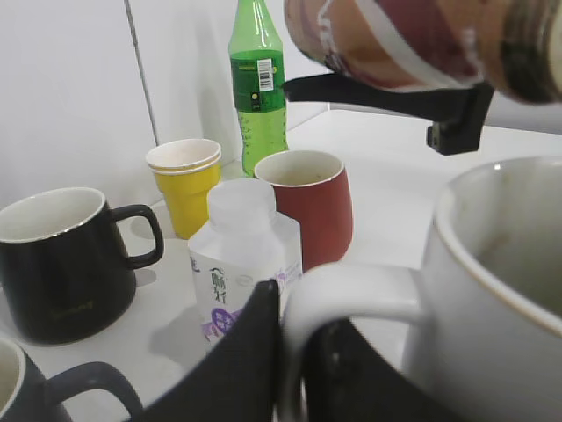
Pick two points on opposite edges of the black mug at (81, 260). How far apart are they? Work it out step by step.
Actual size ≈ 11.8 cm
Opposite edges: (58, 190), (104, 327)
Size in pixels = √((104 − 58)² + (327 − 190)²) = 145 px
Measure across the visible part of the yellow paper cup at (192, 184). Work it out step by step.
Actual size ≈ 5.7 cm
Opposite edges: (164, 196), (220, 173)
Size in pixels = √((220 − 164)² + (196 − 173)²) = 61 px
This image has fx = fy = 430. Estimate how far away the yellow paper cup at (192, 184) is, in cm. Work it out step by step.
Depth = focal length × actual size / size in pixels = 430 × 5.7 / 61 = 40.2 cm
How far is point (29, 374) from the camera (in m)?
0.188
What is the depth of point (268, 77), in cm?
47.3
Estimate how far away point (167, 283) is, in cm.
37.0
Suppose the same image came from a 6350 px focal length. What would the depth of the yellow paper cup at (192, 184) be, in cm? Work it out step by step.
Depth = focal length × actual size / size in pixels = 6350 × 5.7 / 61 = 593.4 cm
